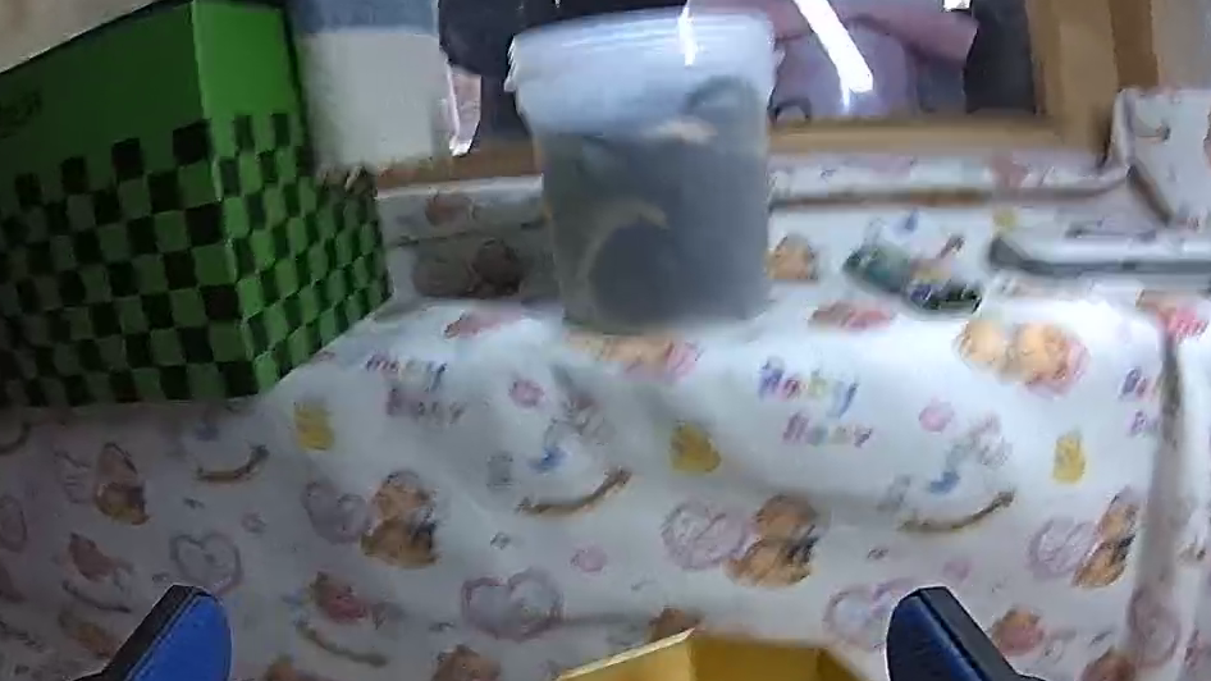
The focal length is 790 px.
Question: For a two-finger grasp, how wide is the translucent plastic tub (metres)? Tell me briefly.
Answer: Maybe 0.075 m.

Question: what is distance between the green-and-black chequered box at (124, 225) and the translucent plastic tub at (643, 110)
Report lengths in metres. Tell me briefly.
Answer: Somewhere around 0.175 m.

